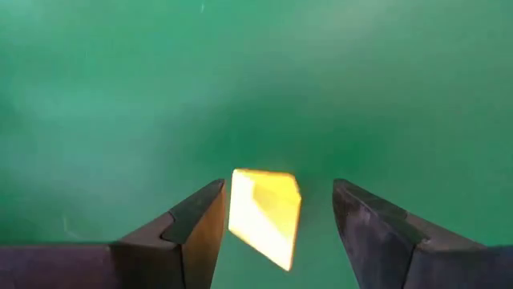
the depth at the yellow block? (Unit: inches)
The distance between the camera and the yellow block comes out to 4.2 inches.
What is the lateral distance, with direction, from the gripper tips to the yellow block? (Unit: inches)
The lateral offset of the yellow block from the gripper fingertips is 0.3 inches to the left.
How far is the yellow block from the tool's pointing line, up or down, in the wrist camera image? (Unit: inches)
In the tool frame, the up-or-down offset from the tool line to the yellow block is 0.3 inches down.
